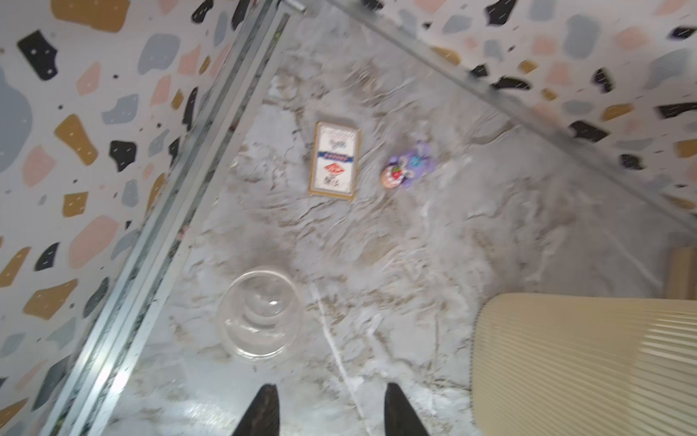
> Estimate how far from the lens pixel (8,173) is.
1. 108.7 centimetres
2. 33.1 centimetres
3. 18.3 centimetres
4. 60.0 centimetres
3
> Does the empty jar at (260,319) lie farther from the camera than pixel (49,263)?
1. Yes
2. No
1
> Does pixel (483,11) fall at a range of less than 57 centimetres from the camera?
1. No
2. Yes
2
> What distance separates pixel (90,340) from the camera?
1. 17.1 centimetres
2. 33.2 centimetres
2
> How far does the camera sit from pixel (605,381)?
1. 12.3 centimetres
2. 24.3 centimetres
2
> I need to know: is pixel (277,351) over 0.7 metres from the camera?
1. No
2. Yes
1
